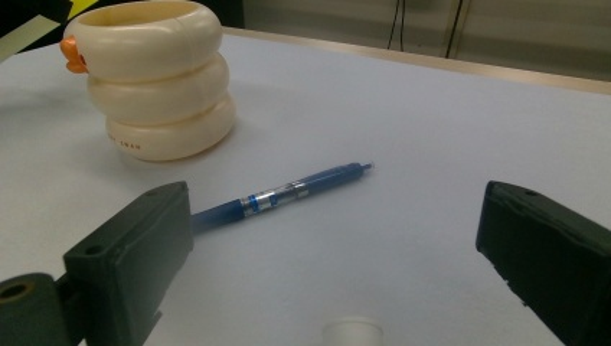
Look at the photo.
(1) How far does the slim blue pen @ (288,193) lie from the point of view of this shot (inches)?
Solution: 7.9
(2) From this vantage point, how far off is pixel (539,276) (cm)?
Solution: 7.4
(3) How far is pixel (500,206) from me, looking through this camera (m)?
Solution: 0.084
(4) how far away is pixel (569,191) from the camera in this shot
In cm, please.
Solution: 20.5
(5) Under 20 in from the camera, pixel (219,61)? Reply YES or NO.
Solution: YES
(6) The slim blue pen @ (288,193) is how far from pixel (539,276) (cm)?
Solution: 14.4
